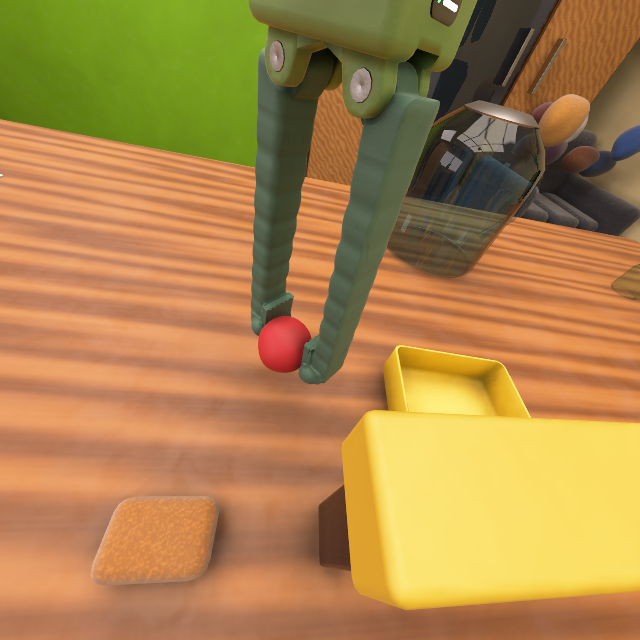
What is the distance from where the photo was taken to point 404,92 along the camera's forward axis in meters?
0.095

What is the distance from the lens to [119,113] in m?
2.128

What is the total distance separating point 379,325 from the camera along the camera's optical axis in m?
0.387

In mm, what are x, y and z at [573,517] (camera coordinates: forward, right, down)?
(71, 70, 54)

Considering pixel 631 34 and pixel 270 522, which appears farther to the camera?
pixel 631 34

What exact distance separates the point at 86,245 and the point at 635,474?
1.861 ft

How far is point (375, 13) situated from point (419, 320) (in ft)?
1.241

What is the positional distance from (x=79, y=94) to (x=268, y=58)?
124.58 inches

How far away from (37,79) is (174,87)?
1015mm

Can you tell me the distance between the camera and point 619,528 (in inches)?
2.80

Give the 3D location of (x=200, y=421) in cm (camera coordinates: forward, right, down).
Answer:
(25.2, -11.7, 9.9)

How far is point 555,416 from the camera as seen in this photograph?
335 millimetres

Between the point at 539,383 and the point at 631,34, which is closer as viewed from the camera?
the point at 539,383

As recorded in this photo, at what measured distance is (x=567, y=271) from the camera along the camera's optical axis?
638 mm

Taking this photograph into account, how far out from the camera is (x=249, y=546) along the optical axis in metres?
0.198

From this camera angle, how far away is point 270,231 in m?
0.174

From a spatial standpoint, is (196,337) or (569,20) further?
(569,20)

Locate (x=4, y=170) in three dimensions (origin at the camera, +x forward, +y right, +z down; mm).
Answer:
(479, -586, -278)

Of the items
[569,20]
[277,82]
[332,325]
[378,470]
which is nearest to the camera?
[378,470]

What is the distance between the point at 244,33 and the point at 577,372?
2.711 metres

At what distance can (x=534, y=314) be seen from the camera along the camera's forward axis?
0.484 metres

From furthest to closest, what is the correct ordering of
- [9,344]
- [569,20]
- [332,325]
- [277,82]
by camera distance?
[569,20] → [9,344] → [332,325] → [277,82]

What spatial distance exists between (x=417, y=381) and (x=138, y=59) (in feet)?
9.643
